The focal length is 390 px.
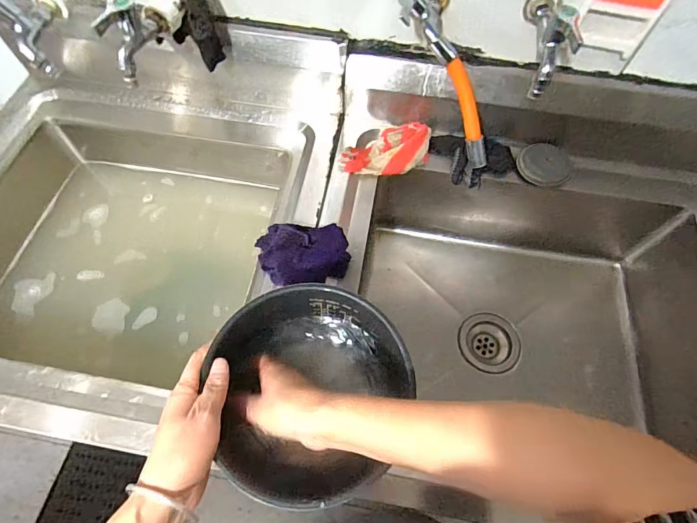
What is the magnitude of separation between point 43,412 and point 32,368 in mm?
66

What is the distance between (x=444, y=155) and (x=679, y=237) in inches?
15.92

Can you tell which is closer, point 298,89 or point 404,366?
point 404,366

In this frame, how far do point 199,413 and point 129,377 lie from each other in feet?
1.076

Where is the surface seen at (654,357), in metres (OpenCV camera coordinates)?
(0.538, 0.170, 0.695)

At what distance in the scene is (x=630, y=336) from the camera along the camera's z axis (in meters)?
0.702

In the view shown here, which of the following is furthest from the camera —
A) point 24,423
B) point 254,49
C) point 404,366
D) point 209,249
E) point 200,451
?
point 209,249

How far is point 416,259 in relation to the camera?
81.5 cm

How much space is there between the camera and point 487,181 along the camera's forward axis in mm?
702

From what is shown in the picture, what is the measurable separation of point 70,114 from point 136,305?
0.427m

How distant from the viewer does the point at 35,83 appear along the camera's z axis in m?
0.757

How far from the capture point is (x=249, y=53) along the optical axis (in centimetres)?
64.7

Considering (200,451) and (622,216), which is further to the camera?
(622,216)

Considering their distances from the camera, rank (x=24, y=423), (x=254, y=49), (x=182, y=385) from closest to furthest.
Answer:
(x=182, y=385), (x=24, y=423), (x=254, y=49)

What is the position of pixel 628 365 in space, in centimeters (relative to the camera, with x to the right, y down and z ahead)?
(48.0, 17.8, 67.6)

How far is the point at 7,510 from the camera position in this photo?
126.9cm

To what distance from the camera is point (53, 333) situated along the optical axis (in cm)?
61.9

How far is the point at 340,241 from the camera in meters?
0.546

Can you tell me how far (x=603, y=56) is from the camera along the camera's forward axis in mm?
578

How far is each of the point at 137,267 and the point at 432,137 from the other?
22.18 inches

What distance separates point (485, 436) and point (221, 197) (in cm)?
65.3

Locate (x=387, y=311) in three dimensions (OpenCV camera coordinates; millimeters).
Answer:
(74, 94, 749)

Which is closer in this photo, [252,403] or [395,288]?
[252,403]
